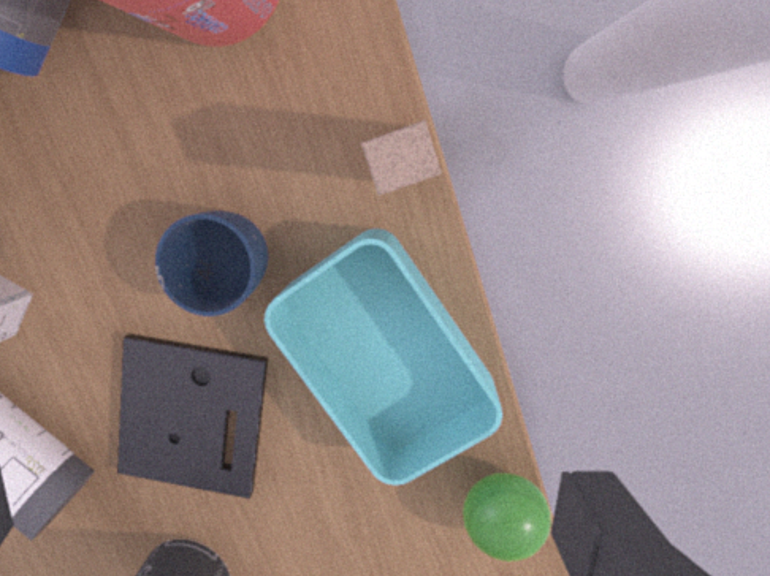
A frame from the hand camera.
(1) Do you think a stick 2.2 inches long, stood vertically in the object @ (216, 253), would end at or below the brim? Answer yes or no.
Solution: No.
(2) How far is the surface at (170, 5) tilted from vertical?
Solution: ~0 degrees.
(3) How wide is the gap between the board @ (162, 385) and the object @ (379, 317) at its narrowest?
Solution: ~0.9 inches.
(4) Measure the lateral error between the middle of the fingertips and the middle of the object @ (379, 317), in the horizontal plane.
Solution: ~1.4 inches.
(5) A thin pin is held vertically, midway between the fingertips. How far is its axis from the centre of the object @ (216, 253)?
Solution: ~2.9 inches.
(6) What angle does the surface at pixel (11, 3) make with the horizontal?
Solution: ~58 degrees.
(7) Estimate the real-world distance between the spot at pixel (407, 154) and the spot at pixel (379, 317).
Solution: ~4.6 inches.
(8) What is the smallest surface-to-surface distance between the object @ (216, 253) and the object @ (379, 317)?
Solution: ~0.4 inches.
